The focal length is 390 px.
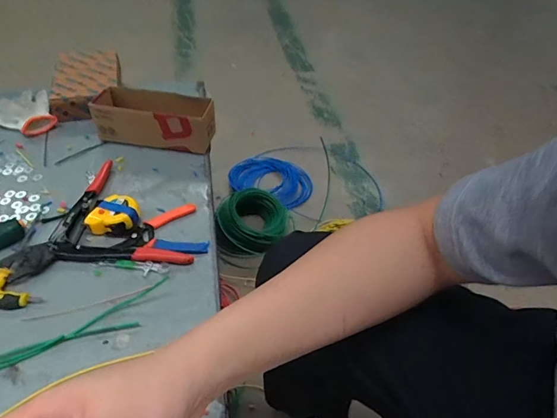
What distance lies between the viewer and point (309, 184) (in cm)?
152.1

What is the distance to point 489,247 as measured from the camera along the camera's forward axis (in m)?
0.33

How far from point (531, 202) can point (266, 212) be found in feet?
3.41

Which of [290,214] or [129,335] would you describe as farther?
[290,214]

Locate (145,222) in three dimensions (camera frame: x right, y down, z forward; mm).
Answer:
(-223, 22, 658)

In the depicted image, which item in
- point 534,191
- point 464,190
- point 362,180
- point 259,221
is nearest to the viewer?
point 534,191

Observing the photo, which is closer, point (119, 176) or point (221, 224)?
point (119, 176)

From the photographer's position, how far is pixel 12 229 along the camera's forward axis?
61.5cm

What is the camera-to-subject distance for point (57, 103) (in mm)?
852

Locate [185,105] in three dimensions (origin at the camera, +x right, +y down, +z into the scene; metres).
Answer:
(-0.193, -0.214, 0.816)

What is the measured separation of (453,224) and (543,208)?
2.94 inches

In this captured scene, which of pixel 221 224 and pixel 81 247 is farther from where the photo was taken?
pixel 221 224

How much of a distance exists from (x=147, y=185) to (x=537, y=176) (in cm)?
62.4

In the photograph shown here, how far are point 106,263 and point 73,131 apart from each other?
40.4cm

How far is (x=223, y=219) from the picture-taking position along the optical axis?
1.19 meters

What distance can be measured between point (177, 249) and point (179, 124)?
0.28m

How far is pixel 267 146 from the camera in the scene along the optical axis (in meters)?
2.10

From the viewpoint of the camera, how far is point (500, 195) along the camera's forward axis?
1.078 feet

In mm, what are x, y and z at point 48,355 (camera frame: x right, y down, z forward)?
(-288, 185, 494)

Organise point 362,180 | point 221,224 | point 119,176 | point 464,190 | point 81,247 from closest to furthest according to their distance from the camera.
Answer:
point 464,190 → point 81,247 → point 119,176 → point 221,224 → point 362,180

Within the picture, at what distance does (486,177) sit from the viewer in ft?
1.16

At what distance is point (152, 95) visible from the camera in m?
0.81

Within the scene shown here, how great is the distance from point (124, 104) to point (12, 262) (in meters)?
0.38
